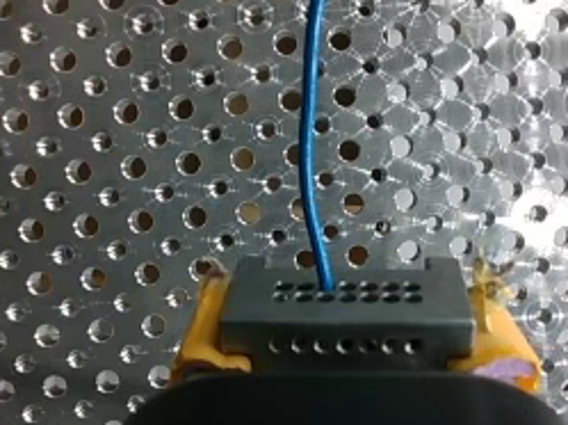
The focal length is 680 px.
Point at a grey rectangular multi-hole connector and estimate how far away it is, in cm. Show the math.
Position in the image: (391, 323)
Edge pixels: (224, 313), (471, 313)
Apparent span = 471 - 224 = 247 px
Actual span: about 4.1 cm
Distance from the camera = focal length * actual span / apparent span = 680 * 4.1 / 247 = 11.3 cm
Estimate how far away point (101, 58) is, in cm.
24.8
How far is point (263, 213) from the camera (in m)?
0.258
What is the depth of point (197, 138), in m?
0.253
